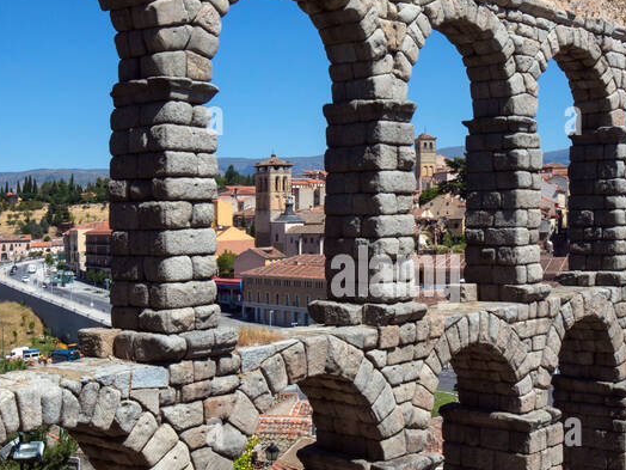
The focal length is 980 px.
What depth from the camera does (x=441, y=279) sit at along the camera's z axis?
149 feet

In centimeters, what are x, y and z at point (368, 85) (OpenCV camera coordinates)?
(72, -185, 1249)

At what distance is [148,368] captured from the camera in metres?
9.92

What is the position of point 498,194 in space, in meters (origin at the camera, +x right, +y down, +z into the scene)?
(2.78, -0.60, 14.51)

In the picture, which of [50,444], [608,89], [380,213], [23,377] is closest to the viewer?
[23,377]

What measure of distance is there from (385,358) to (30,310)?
73.2m

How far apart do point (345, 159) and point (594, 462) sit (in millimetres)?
7676

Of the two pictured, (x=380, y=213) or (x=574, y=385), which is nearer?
(x=380, y=213)

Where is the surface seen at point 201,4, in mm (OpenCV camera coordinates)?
(-1136, -2369, 10593)

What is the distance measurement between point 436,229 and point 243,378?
60.8m

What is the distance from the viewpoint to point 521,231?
14298mm

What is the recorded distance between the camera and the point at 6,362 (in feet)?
186

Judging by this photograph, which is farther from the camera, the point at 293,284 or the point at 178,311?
the point at 293,284

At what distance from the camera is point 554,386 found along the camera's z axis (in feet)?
55.3

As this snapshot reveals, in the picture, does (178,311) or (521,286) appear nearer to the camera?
(178,311)

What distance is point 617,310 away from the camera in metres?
16.0

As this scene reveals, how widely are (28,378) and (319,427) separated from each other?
190 inches

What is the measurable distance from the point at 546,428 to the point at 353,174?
5059mm

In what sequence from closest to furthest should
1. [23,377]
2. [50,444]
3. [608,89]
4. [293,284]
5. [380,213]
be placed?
[23,377]
[380,213]
[608,89]
[50,444]
[293,284]

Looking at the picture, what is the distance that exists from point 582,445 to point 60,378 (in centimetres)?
1056

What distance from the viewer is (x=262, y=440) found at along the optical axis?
3146 centimetres

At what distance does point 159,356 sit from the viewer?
10.00m

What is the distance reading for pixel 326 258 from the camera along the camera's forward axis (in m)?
13.2
